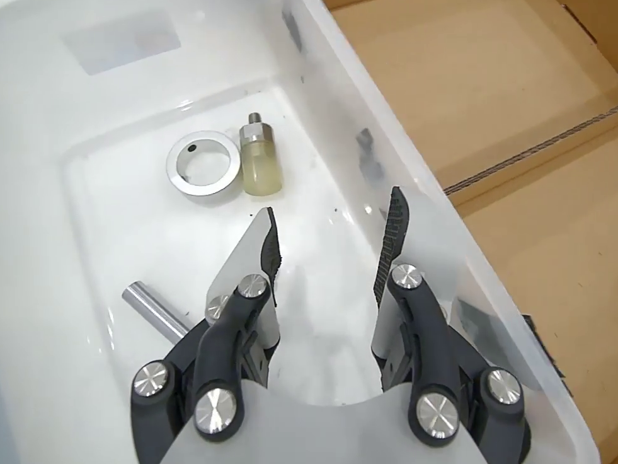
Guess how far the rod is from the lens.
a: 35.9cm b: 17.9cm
b: 17.9cm

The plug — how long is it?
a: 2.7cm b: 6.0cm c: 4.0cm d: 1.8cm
b: 6.0cm

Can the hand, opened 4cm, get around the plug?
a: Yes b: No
a: Yes

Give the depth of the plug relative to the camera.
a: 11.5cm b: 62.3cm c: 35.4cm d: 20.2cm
d: 20.2cm

